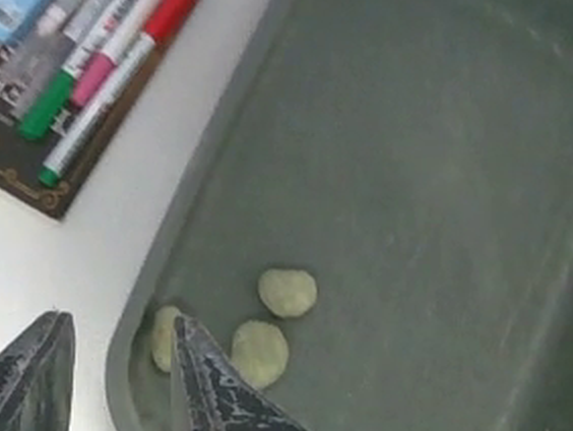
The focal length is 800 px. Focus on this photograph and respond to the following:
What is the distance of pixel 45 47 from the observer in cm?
42.5

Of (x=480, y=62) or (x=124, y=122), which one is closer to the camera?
(x=124, y=122)

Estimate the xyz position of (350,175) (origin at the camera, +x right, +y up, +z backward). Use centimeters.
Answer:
(3.6, 2.3, -48.3)

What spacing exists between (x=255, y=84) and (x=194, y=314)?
0.452 feet

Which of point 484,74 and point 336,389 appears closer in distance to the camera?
point 336,389

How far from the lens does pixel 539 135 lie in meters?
0.521

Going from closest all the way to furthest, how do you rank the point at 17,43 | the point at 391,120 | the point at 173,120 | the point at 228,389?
the point at 228,389 → the point at 17,43 → the point at 173,120 → the point at 391,120

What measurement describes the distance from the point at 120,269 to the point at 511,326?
23.6 cm

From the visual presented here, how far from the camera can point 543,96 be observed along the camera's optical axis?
1.719 ft

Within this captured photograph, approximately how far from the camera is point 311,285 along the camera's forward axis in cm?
45.5

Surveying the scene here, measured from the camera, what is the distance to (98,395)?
0.427 metres

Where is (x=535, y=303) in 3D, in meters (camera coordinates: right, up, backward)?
(0.147, -0.054, -0.508)

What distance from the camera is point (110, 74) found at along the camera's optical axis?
1.422ft

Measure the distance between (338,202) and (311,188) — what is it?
1.8cm

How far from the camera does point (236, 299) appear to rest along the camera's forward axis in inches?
17.90

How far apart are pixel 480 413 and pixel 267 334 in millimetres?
335

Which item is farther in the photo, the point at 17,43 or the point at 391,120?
the point at 391,120

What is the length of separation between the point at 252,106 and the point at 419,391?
360 millimetres

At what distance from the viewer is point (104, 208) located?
441mm

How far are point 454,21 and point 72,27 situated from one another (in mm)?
234

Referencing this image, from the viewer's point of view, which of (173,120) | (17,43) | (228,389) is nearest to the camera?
(228,389)

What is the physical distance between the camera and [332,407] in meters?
0.464

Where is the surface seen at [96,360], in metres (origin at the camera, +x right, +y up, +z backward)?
(-0.105, -0.080, -0.429)
